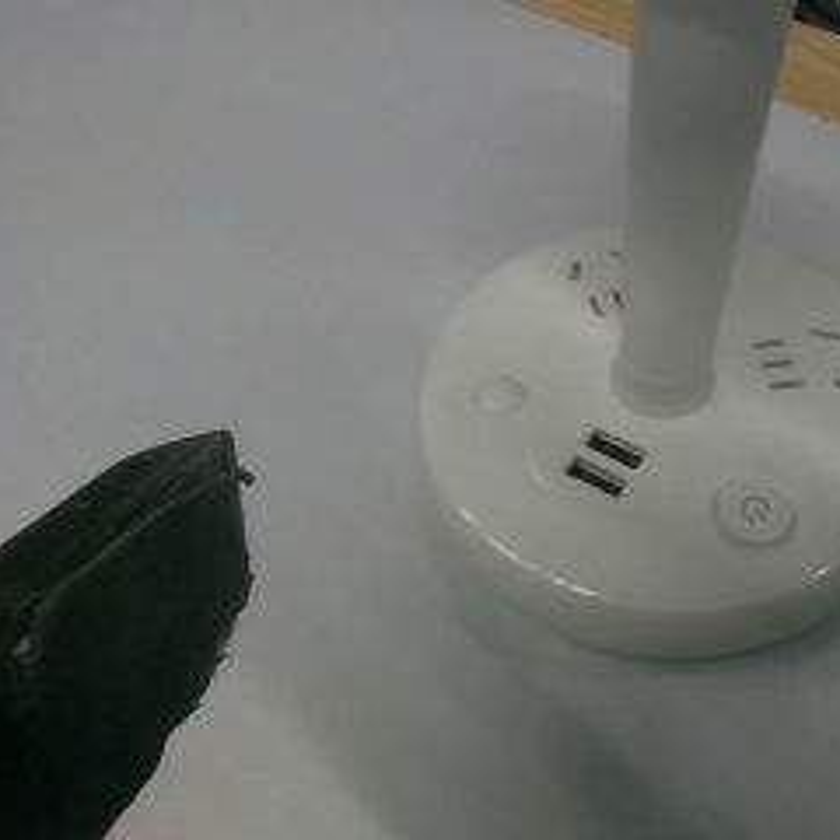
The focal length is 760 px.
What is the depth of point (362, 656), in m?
0.17
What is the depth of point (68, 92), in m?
0.32
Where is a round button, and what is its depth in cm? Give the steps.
Position in the image: (754, 512)
Edge pixels: (715, 512), (792, 512)
Size in pixels = 792 - 715 = 77 px
Physical size ≈ 1.6 cm
Depth = focal length · physical size / size in pixels = 760 · 1.6 / 77 = 15.8 cm
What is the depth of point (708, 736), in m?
0.16
